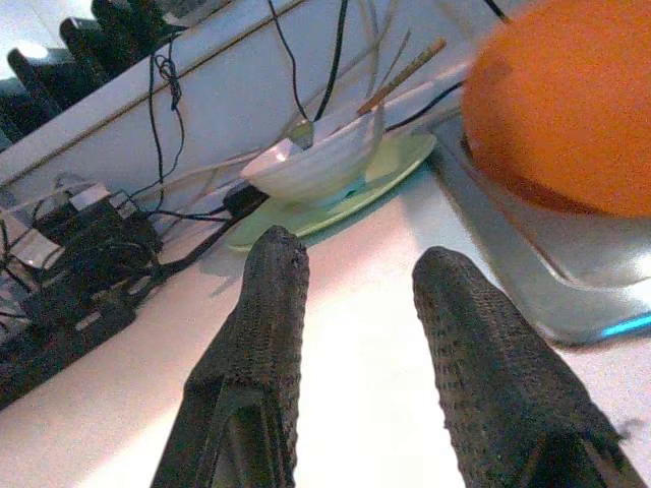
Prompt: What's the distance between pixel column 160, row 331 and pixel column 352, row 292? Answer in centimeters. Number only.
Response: 19.9

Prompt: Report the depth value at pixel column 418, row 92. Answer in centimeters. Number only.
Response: 52.3

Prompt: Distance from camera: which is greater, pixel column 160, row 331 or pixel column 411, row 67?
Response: pixel column 160, row 331

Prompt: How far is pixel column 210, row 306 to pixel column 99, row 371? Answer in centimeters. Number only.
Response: 11.4

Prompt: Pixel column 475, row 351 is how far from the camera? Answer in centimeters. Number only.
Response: 6.5

